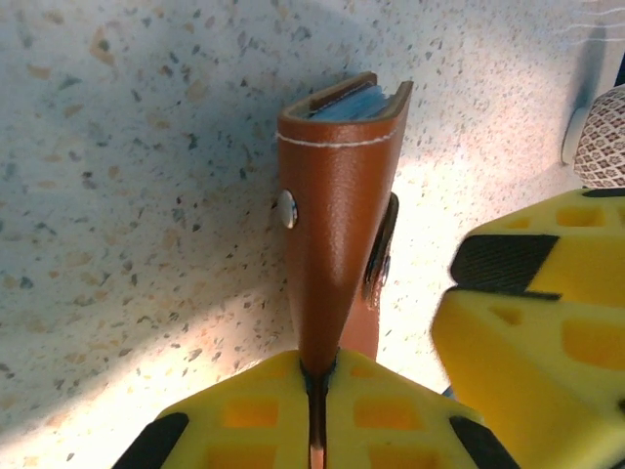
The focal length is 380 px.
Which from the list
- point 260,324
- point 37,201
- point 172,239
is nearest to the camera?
point 37,201

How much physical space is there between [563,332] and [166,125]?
0.295 ft

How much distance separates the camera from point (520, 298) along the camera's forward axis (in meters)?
0.076

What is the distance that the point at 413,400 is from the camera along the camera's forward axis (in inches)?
2.63

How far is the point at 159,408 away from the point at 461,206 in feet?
0.609

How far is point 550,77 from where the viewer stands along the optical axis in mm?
279

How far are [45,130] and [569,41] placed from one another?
0.354m

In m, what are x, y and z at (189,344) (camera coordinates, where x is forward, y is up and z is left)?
(0.105, -0.031, 0.034)

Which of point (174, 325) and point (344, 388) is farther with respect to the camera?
point (174, 325)

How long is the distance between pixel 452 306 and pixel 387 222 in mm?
40

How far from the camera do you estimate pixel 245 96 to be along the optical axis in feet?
0.317

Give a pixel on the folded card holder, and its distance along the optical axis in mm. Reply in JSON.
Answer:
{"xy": [337, 220], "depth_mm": 64}

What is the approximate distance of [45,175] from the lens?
70mm

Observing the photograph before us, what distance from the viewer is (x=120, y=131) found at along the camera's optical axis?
78 millimetres

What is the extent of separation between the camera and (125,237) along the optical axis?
84 millimetres

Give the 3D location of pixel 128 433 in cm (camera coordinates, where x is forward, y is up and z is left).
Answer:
(9.9, -5.2, 4.8)

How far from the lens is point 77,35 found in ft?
0.223

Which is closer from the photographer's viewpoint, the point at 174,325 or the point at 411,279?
the point at 174,325
